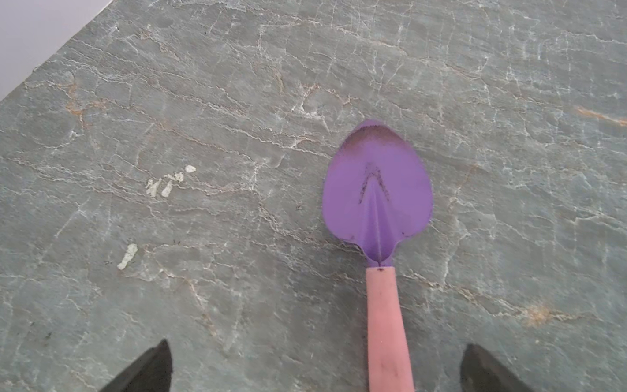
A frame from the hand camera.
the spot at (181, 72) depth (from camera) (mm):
249
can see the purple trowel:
Yes
